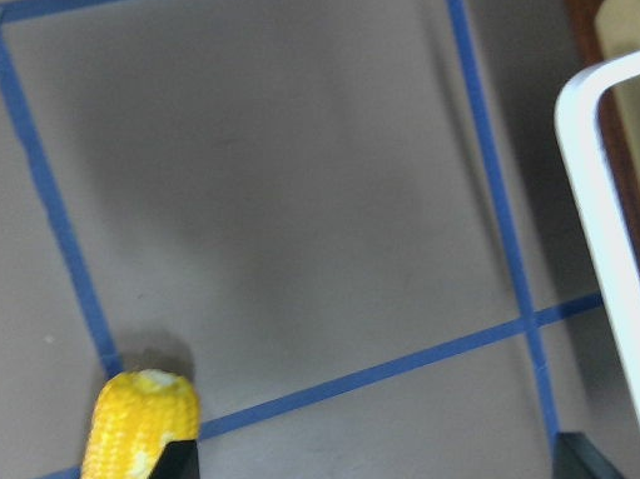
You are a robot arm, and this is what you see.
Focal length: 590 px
Prompt: Estimate the camera's range to the point at x=272, y=218. Use centimeters. Number only.
Response: 33.6

Prompt: which one is more distant the point at x=576, y=405 or the point at x=261, y=253
Response: point at x=576, y=405

Prompt: What's the camera depth reading for the point at x=539, y=130? Use centimeters. Number only.
Response: 35.8

Prompt: What's the straight distance from the point at x=370, y=303 over to the point at x=509, y=220? Use centimeters. Number only.
Response: 10.2

Prompt: Give an estimate of the distance between the point at x=367, y=350 and the point at x=539, y=130. Use centimeters. Number only.
Response: 17.2

Prompt: From where this photo was taken, how far away is the point at x=367, y=350? Use centimeters. Number only.
Response: 36.1

Prompt: The point at x=370, y=303: less than 63 centimeters from camera?
Response: Yes.

Prompt: Estimate the camera's range to the point at x=509, y=220. Use centimeters. Number only.
Response: 36.4

